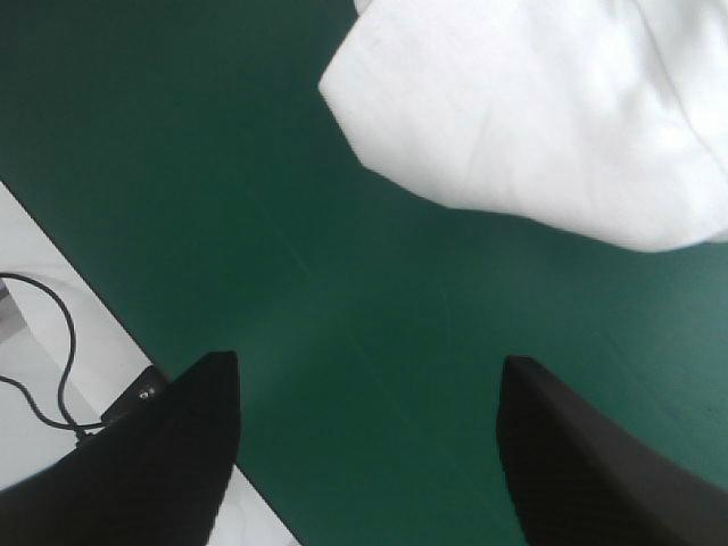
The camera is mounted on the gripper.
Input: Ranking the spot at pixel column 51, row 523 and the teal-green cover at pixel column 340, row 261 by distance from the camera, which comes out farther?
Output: the teal-green cover at pixel column 340, row 261
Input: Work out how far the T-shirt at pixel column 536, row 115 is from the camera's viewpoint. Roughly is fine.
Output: 0.15 m
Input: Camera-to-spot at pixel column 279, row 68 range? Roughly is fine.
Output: 0.19 m
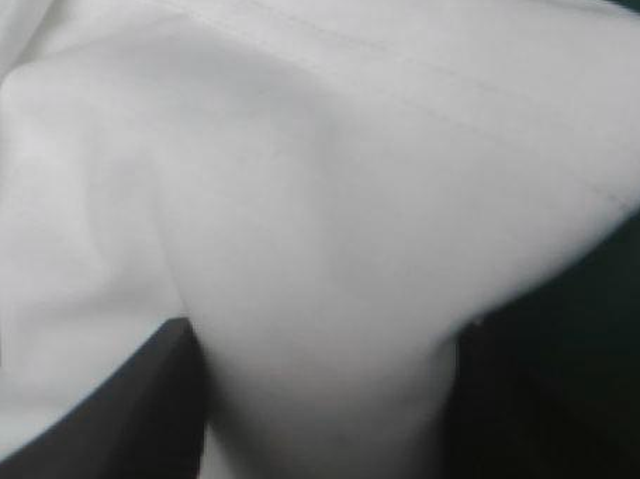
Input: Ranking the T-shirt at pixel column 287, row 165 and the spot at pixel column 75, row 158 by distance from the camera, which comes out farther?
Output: the spot at pixel column 75, row 158
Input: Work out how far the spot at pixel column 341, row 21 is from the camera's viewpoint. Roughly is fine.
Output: 0.11 m
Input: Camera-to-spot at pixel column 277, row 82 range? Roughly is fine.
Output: 0.12 m
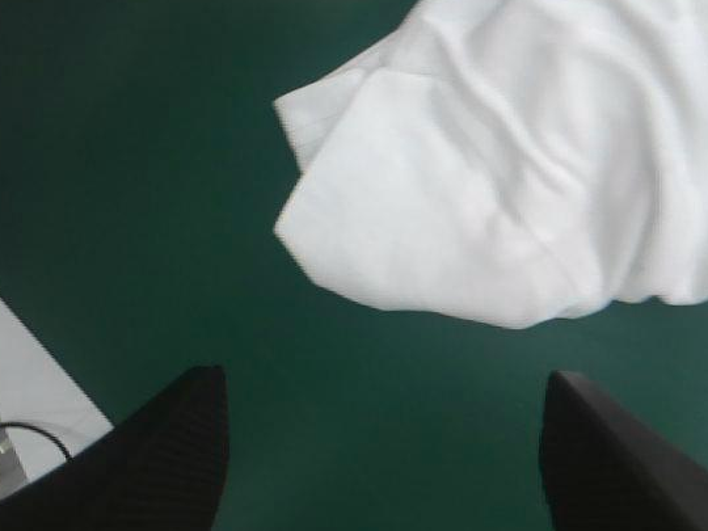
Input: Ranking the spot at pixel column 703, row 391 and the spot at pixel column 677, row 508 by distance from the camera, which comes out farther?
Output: the spot at pixel column 703, row 391
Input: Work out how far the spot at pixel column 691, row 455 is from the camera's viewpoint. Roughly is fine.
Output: 0.22 m
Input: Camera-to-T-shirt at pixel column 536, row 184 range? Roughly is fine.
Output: 0.22 m
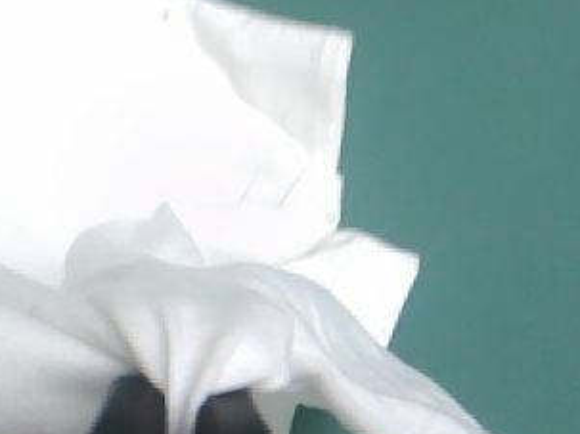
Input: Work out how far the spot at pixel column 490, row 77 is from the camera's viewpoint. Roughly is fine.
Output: 0.31 m
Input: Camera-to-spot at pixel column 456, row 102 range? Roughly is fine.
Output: 0.31 m
